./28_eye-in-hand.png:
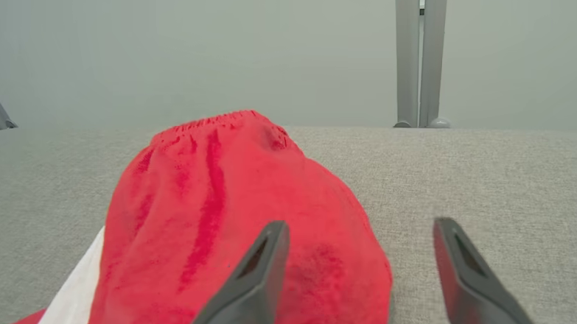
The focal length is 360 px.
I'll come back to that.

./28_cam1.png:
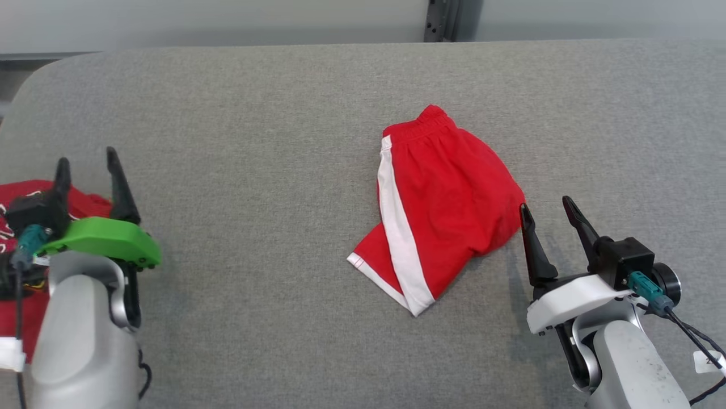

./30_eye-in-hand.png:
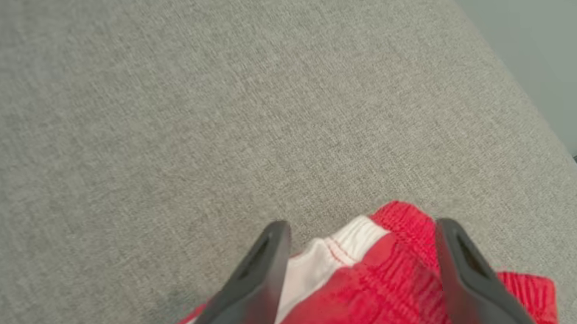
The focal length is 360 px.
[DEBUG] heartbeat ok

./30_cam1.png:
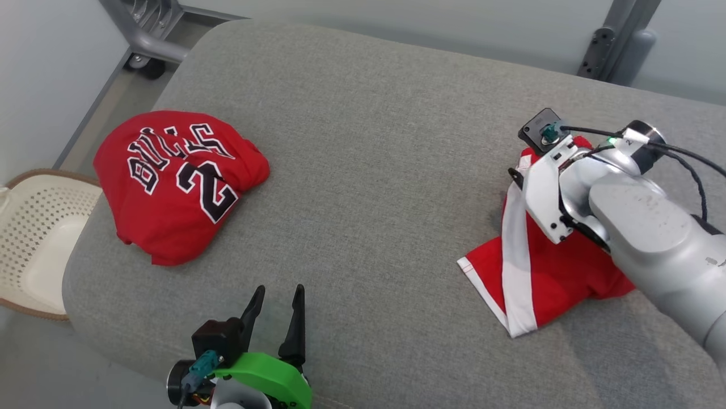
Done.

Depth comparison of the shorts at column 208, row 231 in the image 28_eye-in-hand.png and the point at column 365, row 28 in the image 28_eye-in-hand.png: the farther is the point at column 365, row 28 in the image 28_eye-in-hand.png.
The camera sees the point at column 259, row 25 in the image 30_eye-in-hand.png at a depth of 0.20 meters.
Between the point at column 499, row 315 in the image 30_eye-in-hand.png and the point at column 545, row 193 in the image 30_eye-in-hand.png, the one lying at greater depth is the point at column 545, row 193 in the image 30_eye-in-hand.png.
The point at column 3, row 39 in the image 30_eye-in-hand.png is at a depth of 0.17 meters.
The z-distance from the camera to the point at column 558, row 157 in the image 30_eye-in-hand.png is 0.22 meters.
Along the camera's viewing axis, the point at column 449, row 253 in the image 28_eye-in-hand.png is 0.08 meters out.
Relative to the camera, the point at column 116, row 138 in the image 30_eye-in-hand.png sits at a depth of 0.16 meters.
